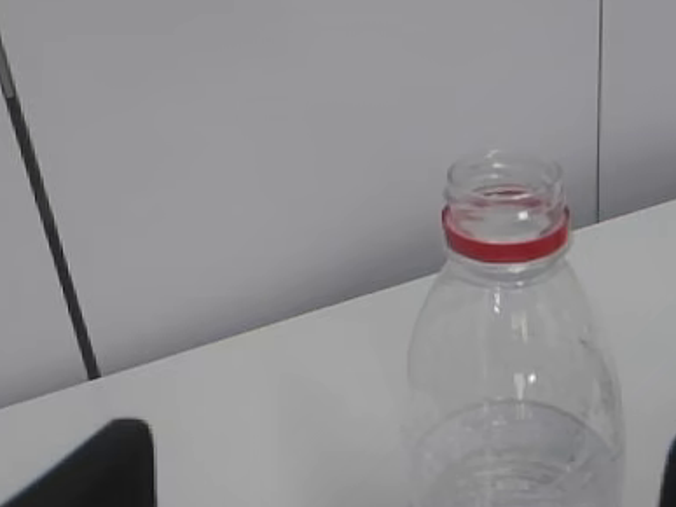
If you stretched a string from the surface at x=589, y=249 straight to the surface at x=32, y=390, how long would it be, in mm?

roughly 379 millimeters

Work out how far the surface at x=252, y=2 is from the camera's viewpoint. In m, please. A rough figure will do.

Maybe 0.50 meters.

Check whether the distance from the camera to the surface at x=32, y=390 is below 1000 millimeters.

yes

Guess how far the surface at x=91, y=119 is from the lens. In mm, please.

About 489 millimeters from the camera.

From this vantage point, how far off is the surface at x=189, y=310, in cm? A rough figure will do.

I'd say 56 centimeters.

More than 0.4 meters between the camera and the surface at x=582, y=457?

no

